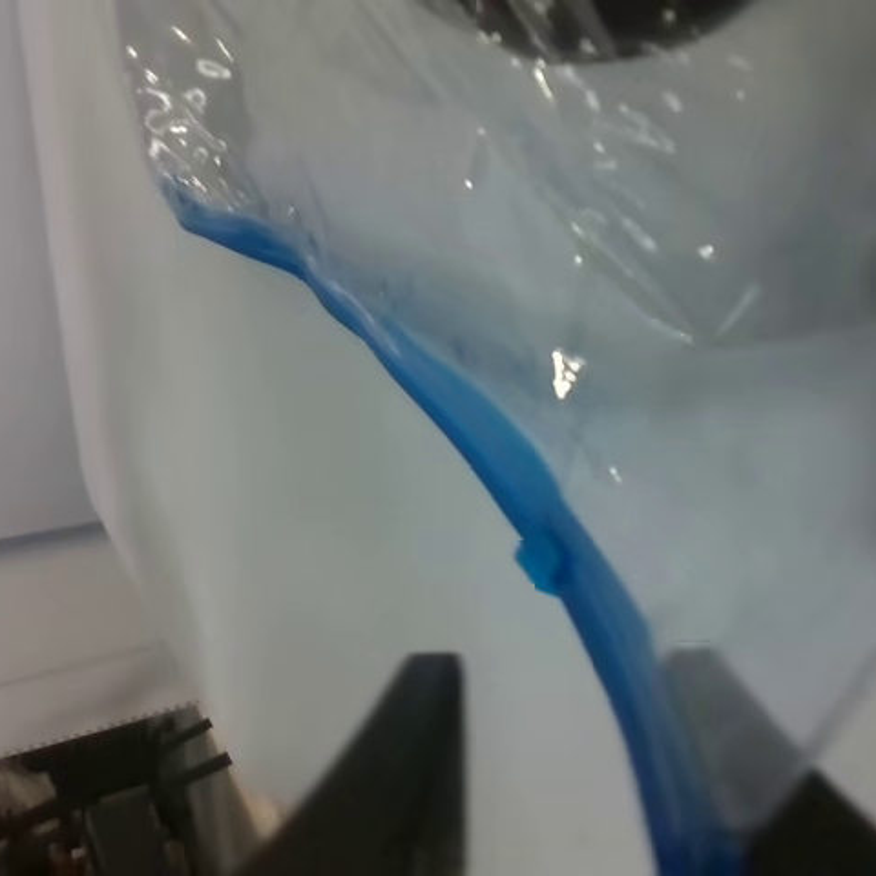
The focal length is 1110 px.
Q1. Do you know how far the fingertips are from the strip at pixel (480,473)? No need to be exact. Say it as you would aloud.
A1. Eleven centimetres.

